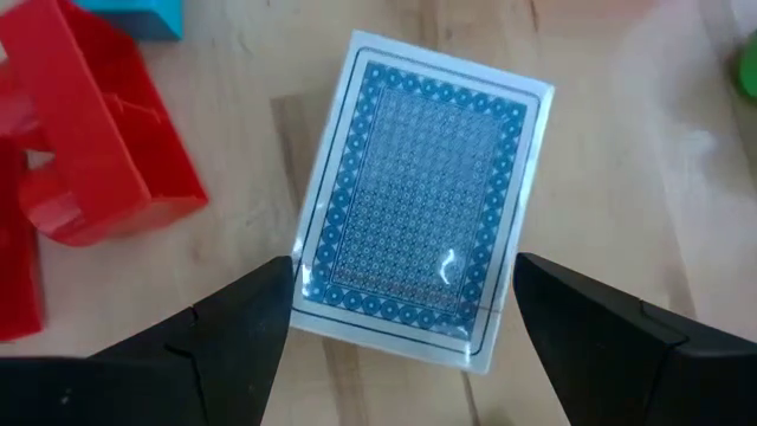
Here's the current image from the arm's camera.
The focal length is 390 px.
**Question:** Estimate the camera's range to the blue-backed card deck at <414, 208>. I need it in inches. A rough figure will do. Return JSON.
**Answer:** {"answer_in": 5}

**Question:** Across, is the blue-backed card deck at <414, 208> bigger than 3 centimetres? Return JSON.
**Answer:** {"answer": true}

